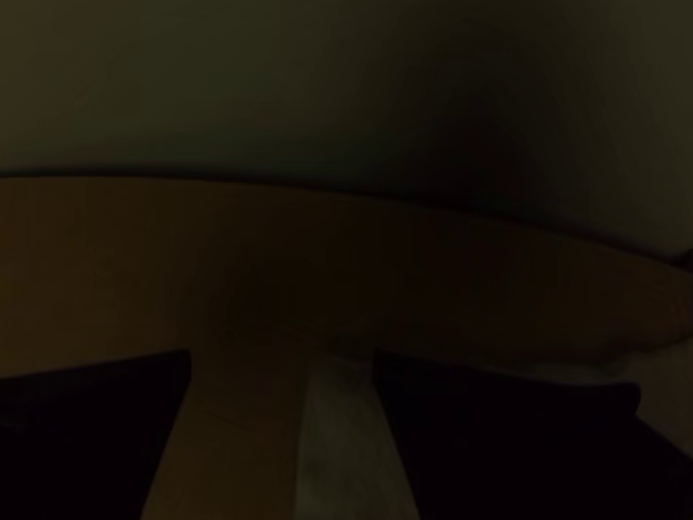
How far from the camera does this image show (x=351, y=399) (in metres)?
0.133

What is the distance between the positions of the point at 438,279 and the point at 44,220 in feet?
0.668

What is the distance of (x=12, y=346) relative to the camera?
10.4 cm

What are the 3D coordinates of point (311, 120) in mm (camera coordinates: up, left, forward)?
(66, 15, 159)

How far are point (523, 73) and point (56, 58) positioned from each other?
0.694 feet

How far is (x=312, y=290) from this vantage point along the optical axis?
0.495 ft

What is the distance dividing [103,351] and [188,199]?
0.082m

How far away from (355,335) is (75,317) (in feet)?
0.401

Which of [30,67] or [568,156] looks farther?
[568,156]

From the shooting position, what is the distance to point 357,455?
123 mm

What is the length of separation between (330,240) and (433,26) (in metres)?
0.106

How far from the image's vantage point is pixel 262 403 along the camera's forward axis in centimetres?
12.5

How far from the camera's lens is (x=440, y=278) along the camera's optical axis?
168 millimetres

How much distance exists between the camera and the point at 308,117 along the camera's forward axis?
15.8 centimetres

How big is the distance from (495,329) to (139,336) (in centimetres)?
16.0

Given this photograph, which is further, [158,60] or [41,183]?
[41,183]

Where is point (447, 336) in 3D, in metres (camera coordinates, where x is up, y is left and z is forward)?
(-0.034, -0.046, 0.154)

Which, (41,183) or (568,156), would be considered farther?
(568,156)

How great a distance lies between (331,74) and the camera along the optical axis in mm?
138

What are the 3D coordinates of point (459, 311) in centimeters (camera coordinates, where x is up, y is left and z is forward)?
(-2.3, -5.4, 16.2)

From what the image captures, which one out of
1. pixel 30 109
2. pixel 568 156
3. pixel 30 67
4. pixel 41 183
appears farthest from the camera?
pixel 568 156

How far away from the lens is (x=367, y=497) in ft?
0.379

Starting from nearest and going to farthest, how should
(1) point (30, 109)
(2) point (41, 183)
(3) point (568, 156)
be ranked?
(1) point (30, 109) < (2) point (41, 183) < (3) point (568, 156)
